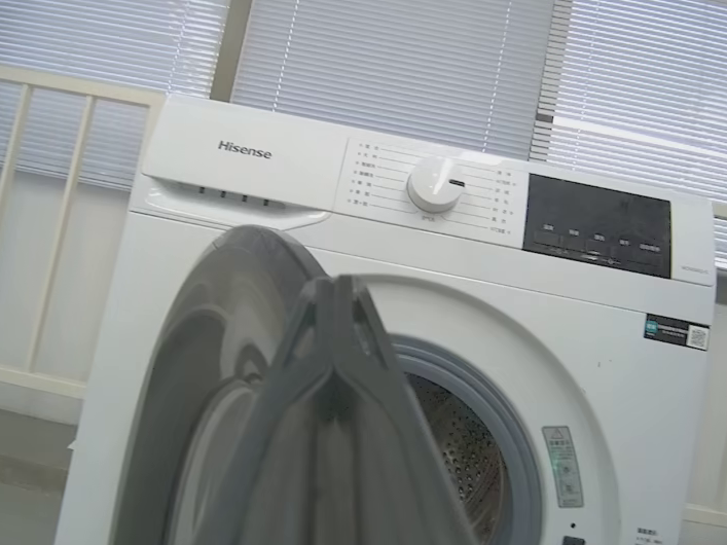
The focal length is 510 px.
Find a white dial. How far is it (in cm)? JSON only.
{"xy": [434, 186], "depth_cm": 46.5}
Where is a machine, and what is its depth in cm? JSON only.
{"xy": [530, 266], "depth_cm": 46.2}
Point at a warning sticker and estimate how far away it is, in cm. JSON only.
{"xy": [671, 330], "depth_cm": 45.6}
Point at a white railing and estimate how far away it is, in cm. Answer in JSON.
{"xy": [82, 88], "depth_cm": 105.7}
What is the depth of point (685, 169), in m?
1.175
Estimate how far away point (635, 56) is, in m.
1.213
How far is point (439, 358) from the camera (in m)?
0.457
